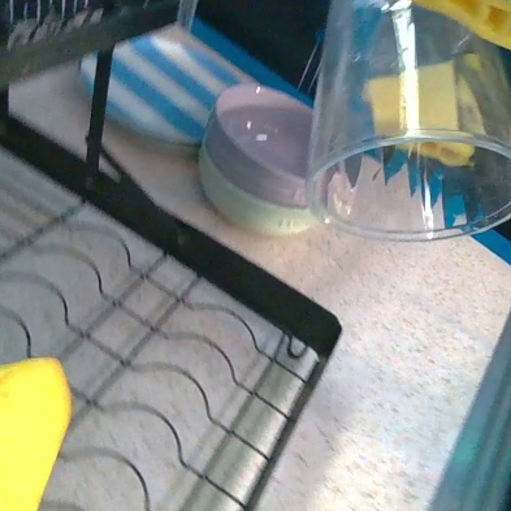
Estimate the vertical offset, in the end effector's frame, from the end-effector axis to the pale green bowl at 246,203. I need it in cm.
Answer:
down by 14.5 centimeters
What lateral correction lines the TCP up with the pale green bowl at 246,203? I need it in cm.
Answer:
left by 7.0 centimeters
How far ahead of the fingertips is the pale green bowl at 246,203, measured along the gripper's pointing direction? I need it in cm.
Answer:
approx. 36.2 centimeters
